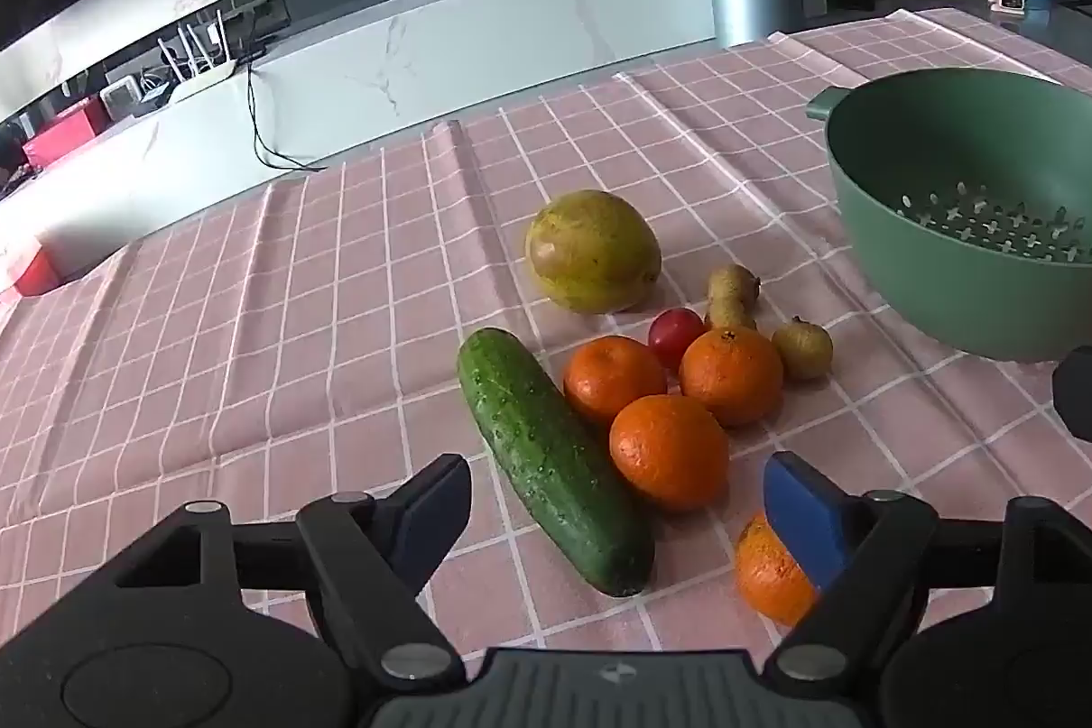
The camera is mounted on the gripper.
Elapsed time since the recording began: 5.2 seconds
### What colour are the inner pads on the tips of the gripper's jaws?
The inner pads on the tips of the jaws are blue.

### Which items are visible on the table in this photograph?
A cucumber, several orange citrus fruits, a large yellow-green fruit, a small round red item, some small brownish fruits and a colander are visible.

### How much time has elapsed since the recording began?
A total of 5.2 seconds has elapsed since the recording began.

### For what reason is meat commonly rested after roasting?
Meat is commonly rested after roasting so that it retains more of its juices when it is carved.

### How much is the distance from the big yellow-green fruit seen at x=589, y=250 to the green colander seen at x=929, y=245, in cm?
15.3 centimeters.

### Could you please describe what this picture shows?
The picture shows a two-jawed gripper facing a table covered with a checked cloth, on which an assortment of produce lies beside a perforated bowl.

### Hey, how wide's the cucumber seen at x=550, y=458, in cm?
3.8 centimeters.

